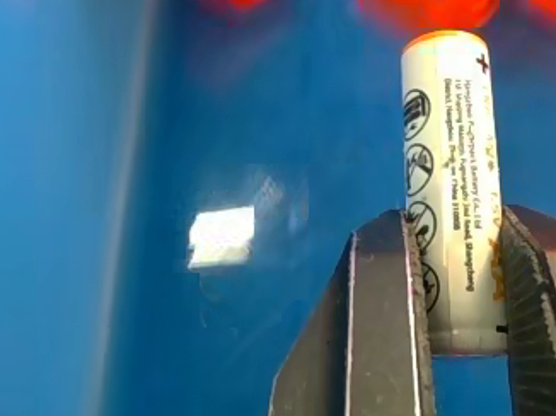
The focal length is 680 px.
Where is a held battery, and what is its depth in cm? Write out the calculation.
Position in the image: (449, 181)
Endpoints: (407, 194), (500, 191)
Size in the image = √((500 - 407)² + (194 - 191)²) = 93 px
Real size ≈ 1.4 cm
Distance from the camera = focal length × real size / size in the image = 680 × 1.4 / 93 = 10.2 cm
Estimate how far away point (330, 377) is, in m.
0.067
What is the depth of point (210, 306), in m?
0.136
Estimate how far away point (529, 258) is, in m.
0.081
